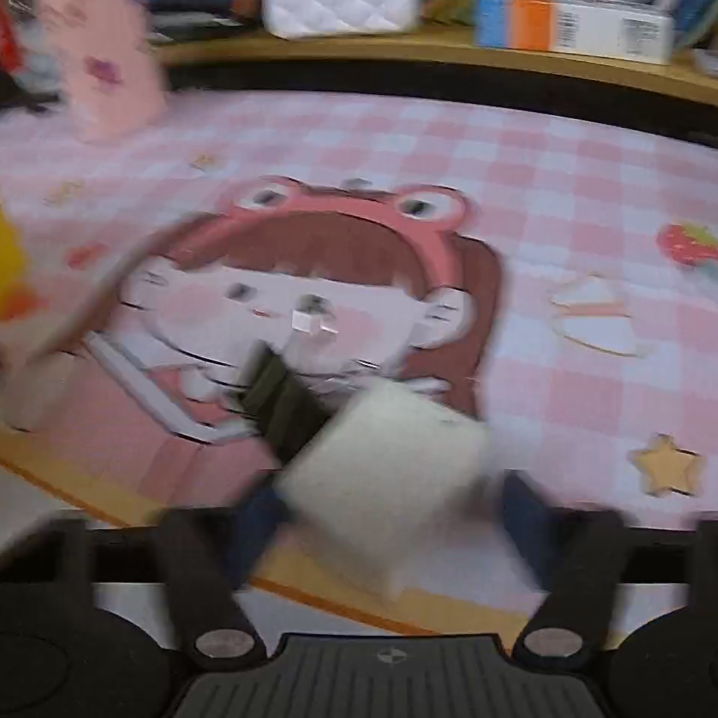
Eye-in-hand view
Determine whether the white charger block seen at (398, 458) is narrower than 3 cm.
No
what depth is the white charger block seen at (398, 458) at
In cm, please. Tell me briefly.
15.4 cm, roughly.
